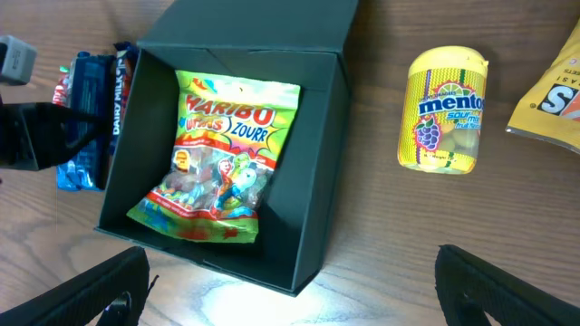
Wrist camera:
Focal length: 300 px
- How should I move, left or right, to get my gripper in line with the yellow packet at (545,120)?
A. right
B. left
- A
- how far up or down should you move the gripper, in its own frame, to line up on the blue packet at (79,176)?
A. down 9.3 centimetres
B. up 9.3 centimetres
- A
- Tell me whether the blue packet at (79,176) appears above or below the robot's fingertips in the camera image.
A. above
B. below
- A
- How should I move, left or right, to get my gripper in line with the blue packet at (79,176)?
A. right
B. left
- B
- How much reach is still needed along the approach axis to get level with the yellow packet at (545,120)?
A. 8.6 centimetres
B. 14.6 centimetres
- B
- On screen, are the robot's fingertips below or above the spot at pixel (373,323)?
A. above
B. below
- A
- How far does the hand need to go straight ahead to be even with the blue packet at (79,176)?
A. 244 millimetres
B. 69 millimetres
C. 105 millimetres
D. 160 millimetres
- A
